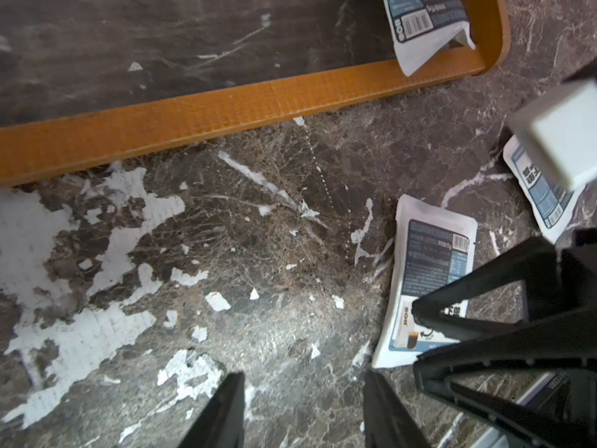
What's nearer the camera in this picture, pixel <210, 374> or pixel <36, 173>?
A) pixel <210, 374>
B) pixel <36, 173>
B
How far away does pixel <475, 442> sit from the point where this was shot?
A) 103.8 cm
B) 27.6 cm
C) 42.9 cm
D) 66.7 cm
B
Give me the depth of pixel <223, 48>.
A) 47.3 cm
B) 28.7 cm
C) 17.4 cm
C
Pixel <320, 1> to pixel <223, 48>, how far?
A) 5.5 cm
B) 7.8 cm
B
What is the depth value of pixel <429, 300>?
A) 3.6 cm
B) 6.1 cm
C) 10.1 cm
D) 17.0 cm
D
Distance of pixel <319, 443> from camera < 8.4 cm?
A) No
B) Yes
A
